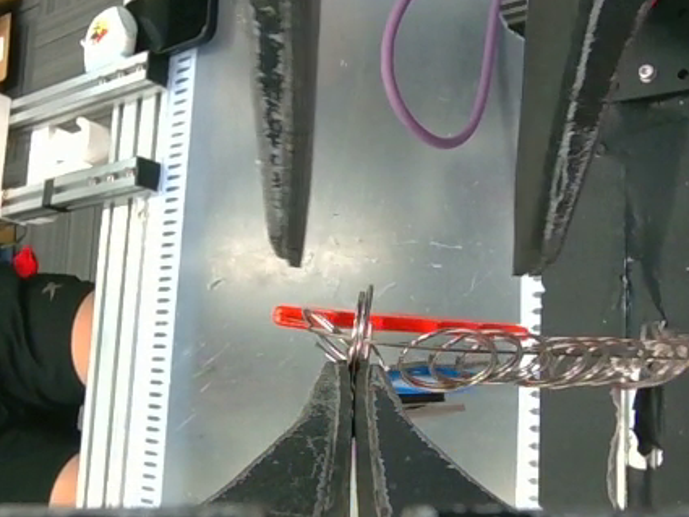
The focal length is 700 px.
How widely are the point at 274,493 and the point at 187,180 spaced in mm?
621

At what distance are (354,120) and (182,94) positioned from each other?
0.22 m

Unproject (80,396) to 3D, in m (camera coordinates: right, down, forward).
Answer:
(-0.313, 0.165, 0.830)

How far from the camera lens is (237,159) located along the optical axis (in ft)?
2.10

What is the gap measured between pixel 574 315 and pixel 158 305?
1.308 ft

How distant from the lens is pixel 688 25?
42.3 centimetres

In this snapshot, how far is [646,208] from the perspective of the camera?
42.3 cm

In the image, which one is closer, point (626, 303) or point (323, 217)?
point (626, 303)

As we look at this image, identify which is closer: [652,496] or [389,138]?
[652,496]

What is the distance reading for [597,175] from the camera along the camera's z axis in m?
0.45

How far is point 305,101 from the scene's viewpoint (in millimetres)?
109

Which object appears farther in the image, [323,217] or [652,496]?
[323,217]

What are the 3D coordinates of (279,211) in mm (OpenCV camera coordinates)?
(-10, -7, 114)

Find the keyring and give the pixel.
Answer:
(490, 358)

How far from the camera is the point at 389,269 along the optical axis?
52.5cm

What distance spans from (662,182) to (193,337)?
41.1 cm

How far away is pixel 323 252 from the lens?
0.56 meters

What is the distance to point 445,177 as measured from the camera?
1.678 feet
